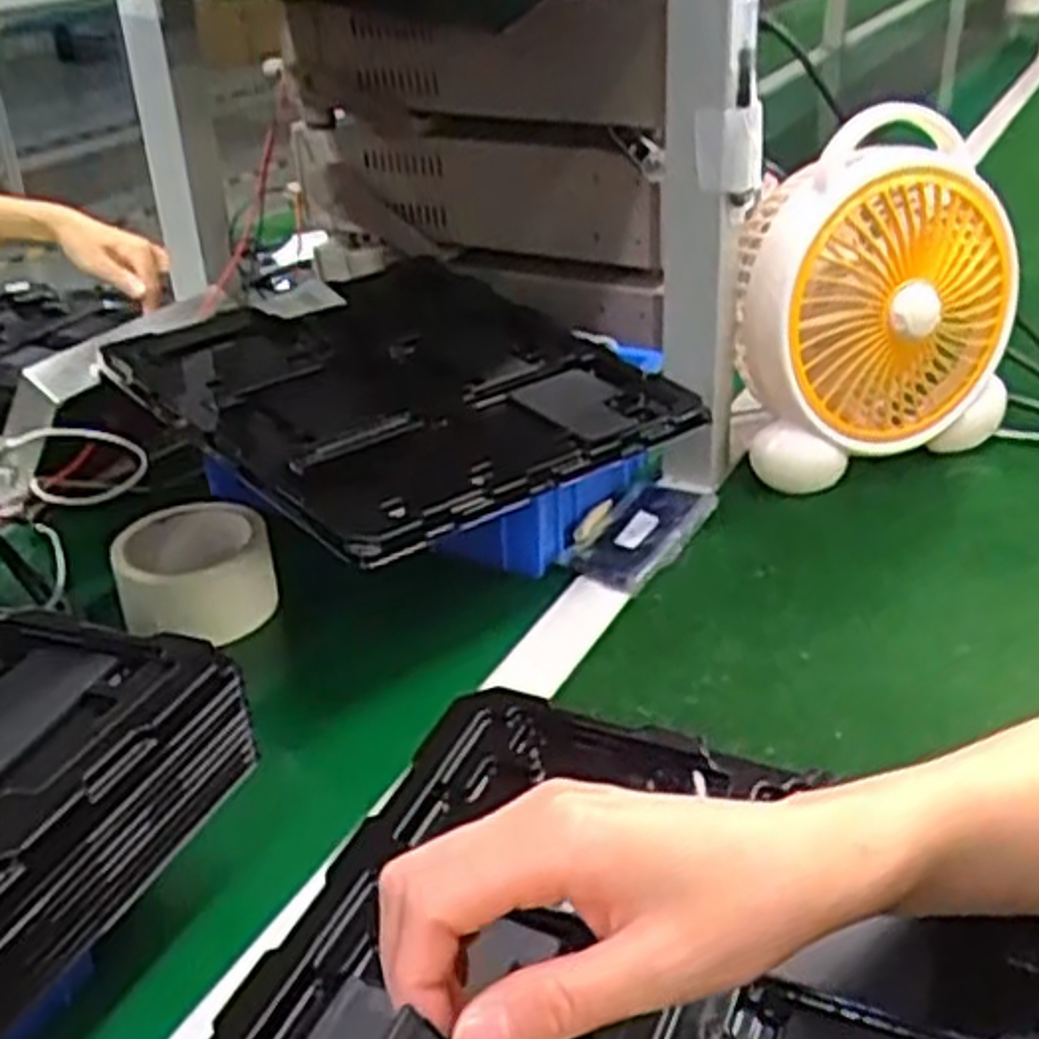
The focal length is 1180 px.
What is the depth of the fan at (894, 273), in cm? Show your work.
Edges: (880, 102), (880, 457)
Physical span ~ 25.0 cm
Span in the image = 457 - 102 = 355 px
Depth = focal length * physical span / span in the image = 1180 * 25.0 / 355 = 83.1 cm
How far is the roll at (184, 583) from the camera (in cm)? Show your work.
Edges: (112, 574), (276, 574)
Physical span ~ 10.5 cm
Span in the image = 276 - 112 = 164 px
Depth = focal length * physical span / span in the image = 1180 * 10.5 / 164 = 75.5 cm
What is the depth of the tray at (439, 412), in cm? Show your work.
Edges: (102, 351), (705, 423)
Physical span ~ 40.6 cm
Span in the image = sqrt((705 - 102)**2 + (423 - 351)**2) = 607 px
Depth = focal length * physical span / span in the image = 1180 * 40.6 / 607 = 78.9 cm
